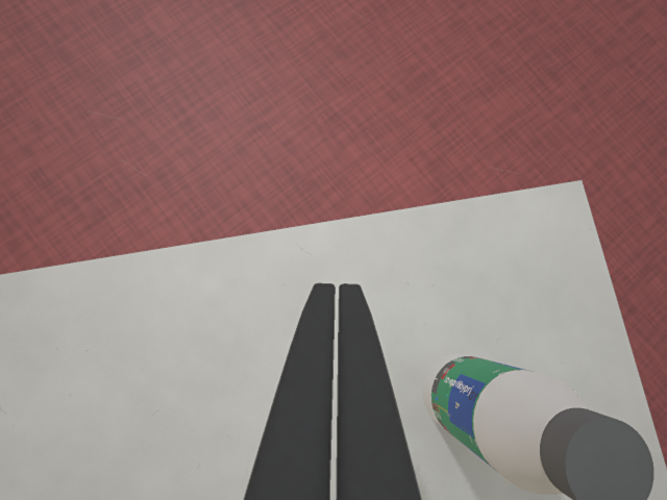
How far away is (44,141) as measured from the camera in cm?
23.8

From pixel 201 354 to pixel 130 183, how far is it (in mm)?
116

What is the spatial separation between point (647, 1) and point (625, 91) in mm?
83

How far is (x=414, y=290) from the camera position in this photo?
243 mm

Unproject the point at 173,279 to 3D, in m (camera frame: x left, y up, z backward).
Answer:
(0.097, -0.018, -0.231)

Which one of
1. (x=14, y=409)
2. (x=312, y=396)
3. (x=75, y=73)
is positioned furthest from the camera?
(x=75, y=73)

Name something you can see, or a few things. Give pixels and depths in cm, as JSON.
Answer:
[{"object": "bottle", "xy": [537, 430], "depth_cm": 13.7}]

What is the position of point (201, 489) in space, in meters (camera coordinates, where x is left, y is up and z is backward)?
(0.074, -0.135, -0.214)

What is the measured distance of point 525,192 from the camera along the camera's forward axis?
0.854 feet

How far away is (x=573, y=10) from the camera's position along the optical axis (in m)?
0.289

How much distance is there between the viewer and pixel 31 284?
224 millimetres

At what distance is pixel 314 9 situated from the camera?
0.270m

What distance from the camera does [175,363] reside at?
0.733 ft

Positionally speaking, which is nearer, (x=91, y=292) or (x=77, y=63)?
(x=91, y=292)

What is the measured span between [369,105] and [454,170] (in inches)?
2.90

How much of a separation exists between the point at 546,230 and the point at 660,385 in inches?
4.83

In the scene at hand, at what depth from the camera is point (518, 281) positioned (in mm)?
250
